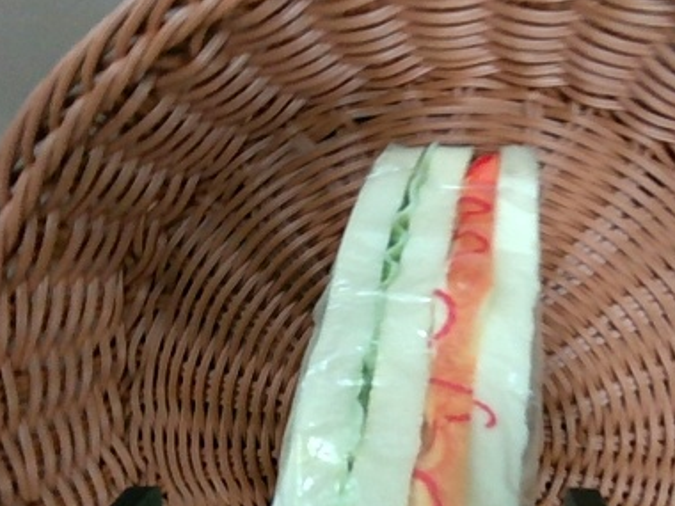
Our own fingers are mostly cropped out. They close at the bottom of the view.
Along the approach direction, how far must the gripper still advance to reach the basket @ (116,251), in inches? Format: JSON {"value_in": 2.3}
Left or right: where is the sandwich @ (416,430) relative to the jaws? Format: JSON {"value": "right"}
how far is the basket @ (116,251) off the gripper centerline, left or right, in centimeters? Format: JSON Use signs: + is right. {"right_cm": -8.2}
